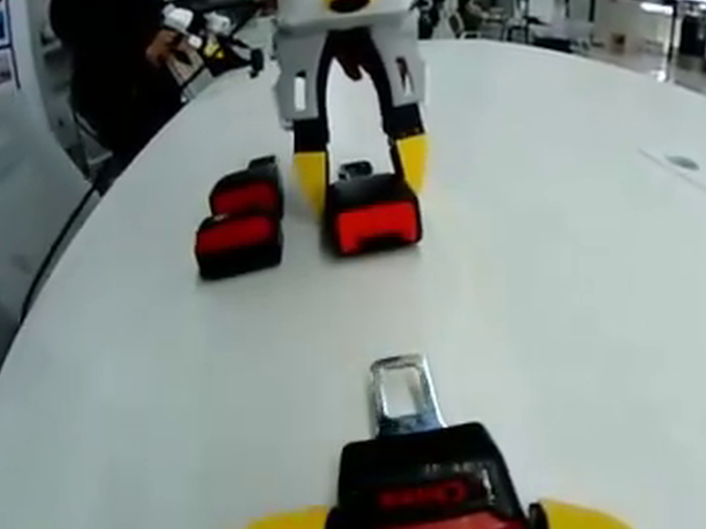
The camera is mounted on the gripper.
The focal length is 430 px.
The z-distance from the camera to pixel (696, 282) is 18.7 centimeters.
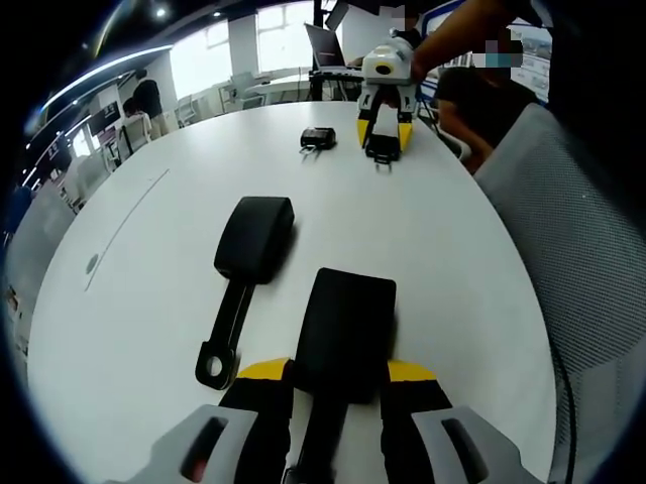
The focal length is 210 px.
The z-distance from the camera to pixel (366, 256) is 17.1 centimeters.
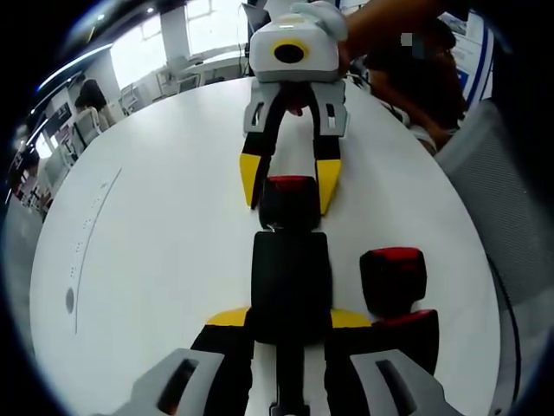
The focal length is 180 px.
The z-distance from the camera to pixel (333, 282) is 13.4 centimeters.
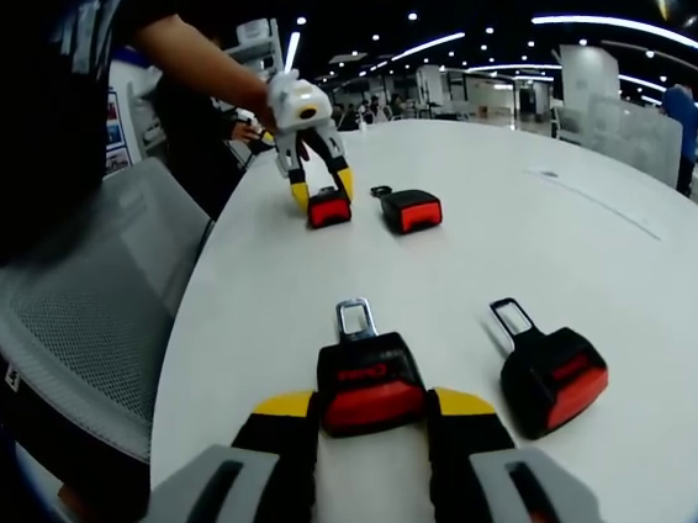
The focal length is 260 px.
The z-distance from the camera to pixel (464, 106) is 489.0 centimeters.
